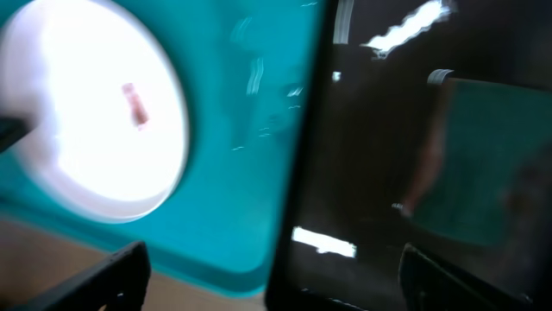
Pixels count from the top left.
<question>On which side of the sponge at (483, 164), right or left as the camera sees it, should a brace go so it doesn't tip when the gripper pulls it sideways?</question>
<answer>left</answer>
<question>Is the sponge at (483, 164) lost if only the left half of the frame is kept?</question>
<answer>yes</answer>
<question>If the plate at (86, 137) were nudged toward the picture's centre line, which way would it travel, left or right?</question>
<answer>right</answer>
